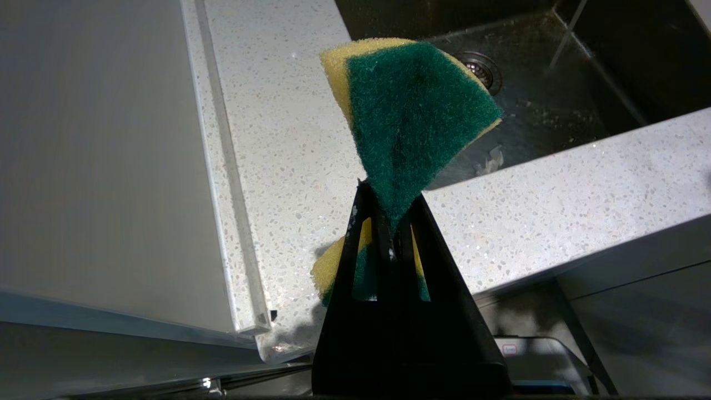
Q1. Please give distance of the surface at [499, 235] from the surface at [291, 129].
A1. It's about 20.1 centimeters.

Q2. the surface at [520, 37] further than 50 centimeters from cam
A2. Yes.

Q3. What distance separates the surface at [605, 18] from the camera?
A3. That's 58.5 centimeters.

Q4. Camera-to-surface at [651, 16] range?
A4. 51.3 centimeters.

